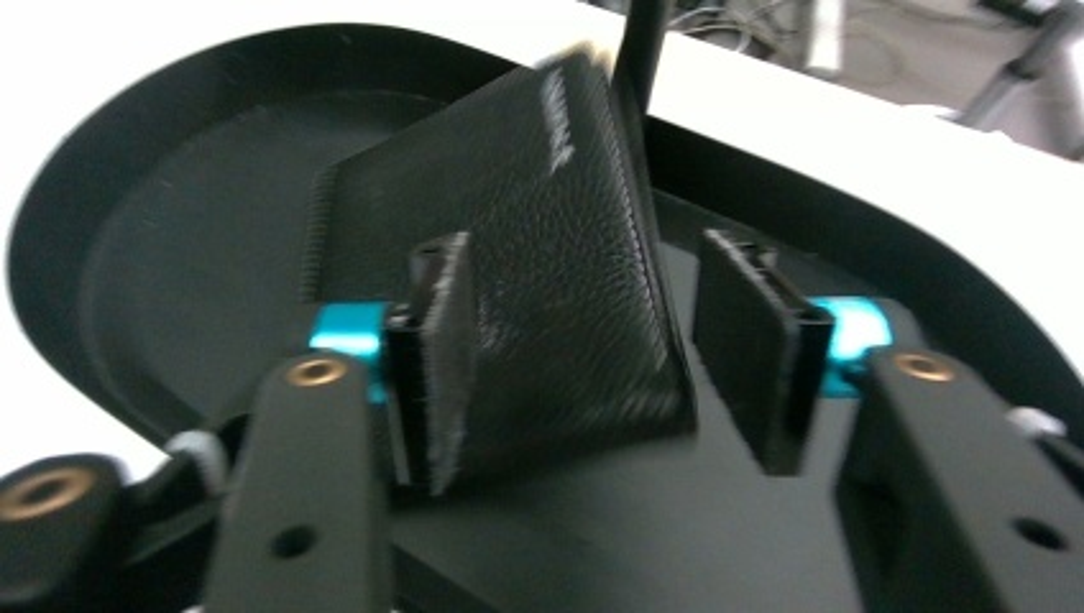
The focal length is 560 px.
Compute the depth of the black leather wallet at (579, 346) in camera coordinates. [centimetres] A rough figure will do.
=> 12 cm.
